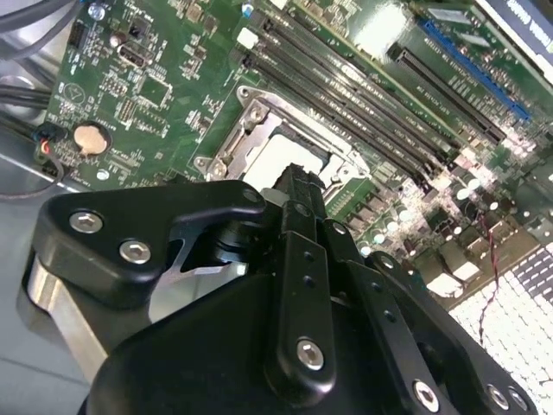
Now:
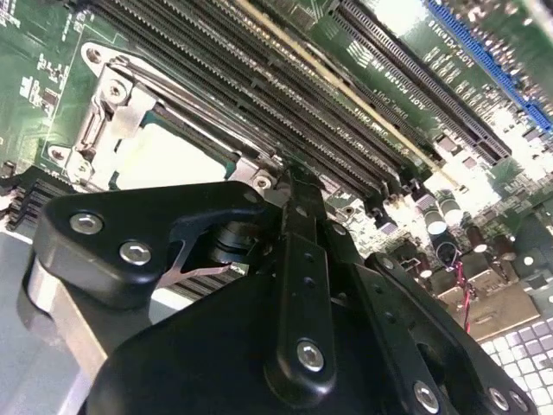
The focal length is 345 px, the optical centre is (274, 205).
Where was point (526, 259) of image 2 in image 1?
[525, 213]
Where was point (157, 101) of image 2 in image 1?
[283, 120]
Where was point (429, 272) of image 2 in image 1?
[460, 229]
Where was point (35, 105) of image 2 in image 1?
[194, 128]
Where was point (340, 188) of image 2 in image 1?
[396, 172]
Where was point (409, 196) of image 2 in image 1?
[445, 170]
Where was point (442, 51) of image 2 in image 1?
[459, 78]
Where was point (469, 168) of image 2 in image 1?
[480, 150]
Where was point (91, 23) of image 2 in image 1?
[245, 74]
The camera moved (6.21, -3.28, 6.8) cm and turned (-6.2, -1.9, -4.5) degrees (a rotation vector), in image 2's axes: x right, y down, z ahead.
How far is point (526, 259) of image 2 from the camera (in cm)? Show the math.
In image 1: (525, 213)
Lens distortion: small
With the camera's turn undone = (525, 213) rotated by (6.2, 1.9, 4.5) degrees = (543, 196)
Shift in y = 196 - 259 = -63 px
Pixels from centre = 196 - 205 = -9 px
Depth = (focal length * move down - pixels from centre * move ahead) / shift = (345 * (-3.28) - (-9) * 6.8) / (-63) = (-1131.6 - (-61.2)) / (-63) = -1070.4 / (-63) = 17.0 cm
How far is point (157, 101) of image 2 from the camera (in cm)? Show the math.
In image 1: (283, 120)
Lens distortion: small
With the camera's turn undone = (283, 120) rotated by (6.2, 1.9, 4.5) degrees = (303, 80)
Shift in x = 303 - 157 = 146 px
Pixels from centre = 303 - 274 = 29 px
Depth = (focal length * move right - pixels from centre * move ahead) / shift = (345 * 6.21 - 29 * 6.8) / 146 = (2142.45 - 197.2) / 146 = 1945.25 / 146 = 13.3 cm
